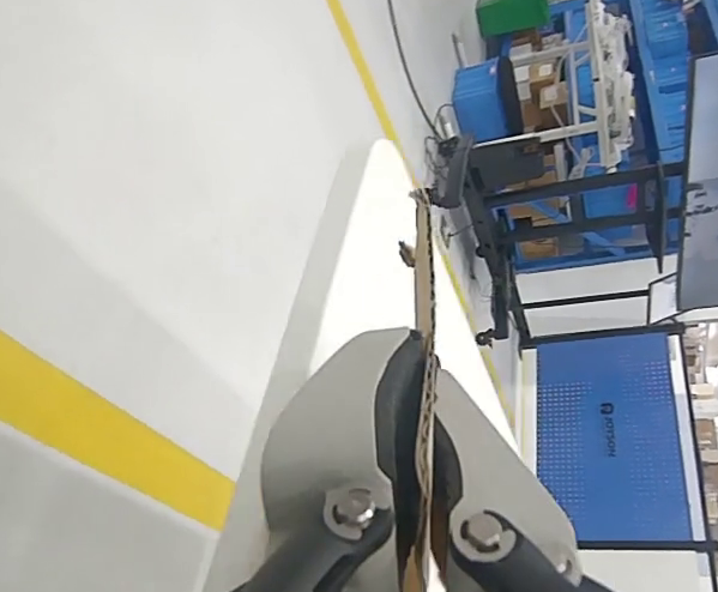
**Roughly how much farther back than the spot at (x=23, y=148) is the spot at (x=641, y=197)?**
about 171.4 centimetres

**Roughly how much farther back than the spot at (x=511, y=562) is the spot at (x=36, y=549)?**
about 64.1 centimetres

**Roughly how much farther back than the spot at (x=510, y=121) is the spot at (x=637, y=385)?**
about 50.2 centimetres

**Estimate how far from the lens the spot at (x=5, y=5) is.**
about 83.4 centimetres

